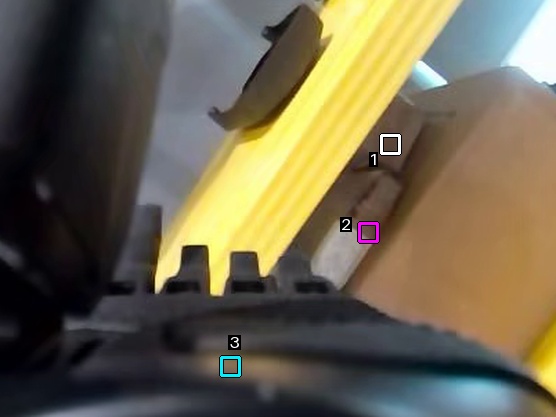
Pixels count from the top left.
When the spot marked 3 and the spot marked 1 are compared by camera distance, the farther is the spot marked 1.
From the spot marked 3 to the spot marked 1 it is 0.62 m.
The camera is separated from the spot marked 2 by 0.58 m.
